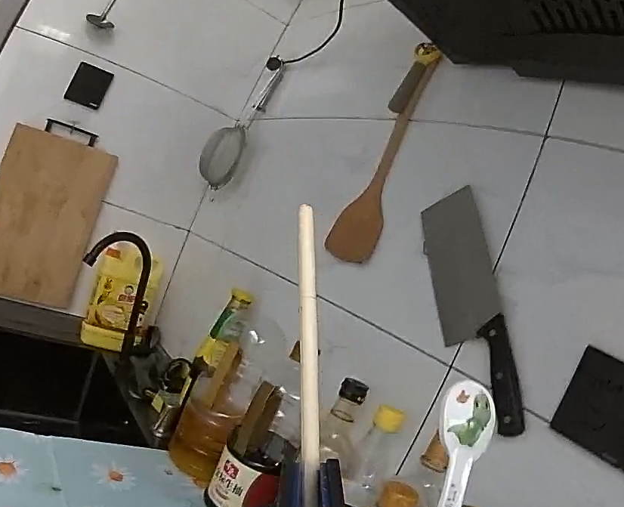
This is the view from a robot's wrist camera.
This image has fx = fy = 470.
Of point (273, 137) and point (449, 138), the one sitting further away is point (273, 137).
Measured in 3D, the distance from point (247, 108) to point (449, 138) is 63.0 centimetres.
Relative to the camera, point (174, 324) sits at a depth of 103.6 centimetres.
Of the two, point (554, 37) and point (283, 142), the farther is point (283, 142).
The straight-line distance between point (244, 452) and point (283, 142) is 61.2 centimetres.
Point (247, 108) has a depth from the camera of 110.3 centimetres.
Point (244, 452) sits 54.3 centimetres from the camera.
